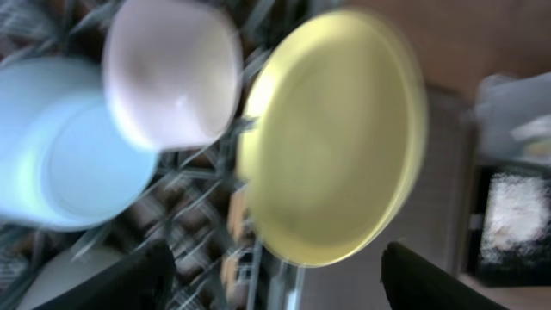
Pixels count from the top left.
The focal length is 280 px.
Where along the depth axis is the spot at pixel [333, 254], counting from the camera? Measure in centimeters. about 17.7 centimeters
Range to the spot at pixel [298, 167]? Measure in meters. about 0.247 meters
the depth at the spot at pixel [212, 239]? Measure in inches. about 11.9 inches
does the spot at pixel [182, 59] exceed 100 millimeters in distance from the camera yes
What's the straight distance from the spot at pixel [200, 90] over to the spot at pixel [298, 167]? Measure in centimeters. about 10.7 centimeters
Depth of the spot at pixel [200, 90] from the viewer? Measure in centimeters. about 18.7 centimeters
